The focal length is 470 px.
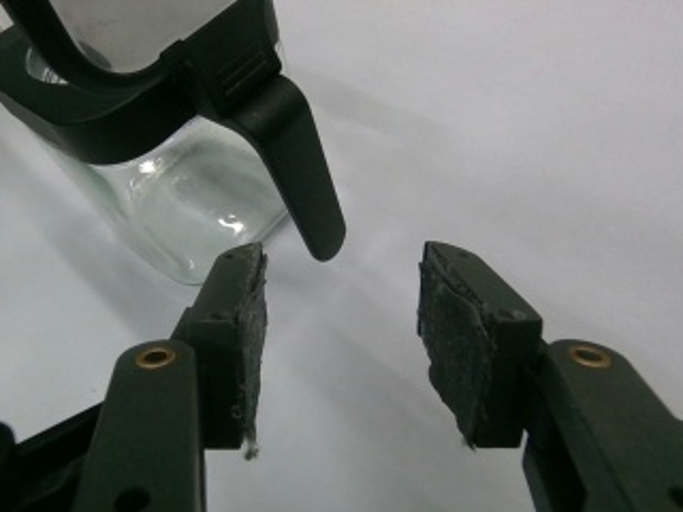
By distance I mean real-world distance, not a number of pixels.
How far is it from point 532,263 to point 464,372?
9.1 centimetres

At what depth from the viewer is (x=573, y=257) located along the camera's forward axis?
16.0 centimetres

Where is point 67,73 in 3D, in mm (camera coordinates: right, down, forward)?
(-46, -31, 75)

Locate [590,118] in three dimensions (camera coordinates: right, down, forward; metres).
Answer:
(0.100, -0.056, 0.195)

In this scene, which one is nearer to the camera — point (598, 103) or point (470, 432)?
point (470, 432)

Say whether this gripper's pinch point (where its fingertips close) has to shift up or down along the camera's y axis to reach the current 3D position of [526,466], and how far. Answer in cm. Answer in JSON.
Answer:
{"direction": "down", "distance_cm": 2.6}

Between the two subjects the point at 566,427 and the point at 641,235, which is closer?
the point at 566,427

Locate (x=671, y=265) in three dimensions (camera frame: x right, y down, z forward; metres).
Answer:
(0.104, 0.003, 0.154)

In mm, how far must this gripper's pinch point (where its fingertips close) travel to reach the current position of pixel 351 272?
54

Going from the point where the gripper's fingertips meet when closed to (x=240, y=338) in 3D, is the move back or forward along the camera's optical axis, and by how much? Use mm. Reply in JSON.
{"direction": "back", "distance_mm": 42}

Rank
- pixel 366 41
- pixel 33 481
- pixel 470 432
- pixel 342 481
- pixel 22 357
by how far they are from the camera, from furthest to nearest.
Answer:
pixel 366 41
pixel 22 357
pixel 342 481
pixel 470 432
pixel 33 481

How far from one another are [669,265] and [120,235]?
200mm

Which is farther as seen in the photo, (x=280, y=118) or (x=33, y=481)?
(x=280, y=118)

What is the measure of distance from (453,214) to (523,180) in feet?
0.101

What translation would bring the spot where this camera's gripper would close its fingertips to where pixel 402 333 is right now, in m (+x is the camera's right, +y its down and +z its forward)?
(0.019, 0.019, 0.038)

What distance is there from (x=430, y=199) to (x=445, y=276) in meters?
0.095

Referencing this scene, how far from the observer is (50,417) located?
5.78 inches

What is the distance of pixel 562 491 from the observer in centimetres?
6.4

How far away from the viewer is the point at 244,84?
0.107 meters

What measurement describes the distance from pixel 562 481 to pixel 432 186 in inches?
5.23

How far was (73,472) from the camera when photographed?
0.196ft

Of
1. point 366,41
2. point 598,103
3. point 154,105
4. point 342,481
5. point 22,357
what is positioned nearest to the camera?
point 154,105

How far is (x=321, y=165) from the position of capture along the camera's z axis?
0.127 m

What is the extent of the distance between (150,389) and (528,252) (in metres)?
0.137

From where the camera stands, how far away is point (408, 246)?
17.0cm

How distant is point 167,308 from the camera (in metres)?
0.166

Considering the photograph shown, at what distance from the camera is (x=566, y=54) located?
21.9 centimetres
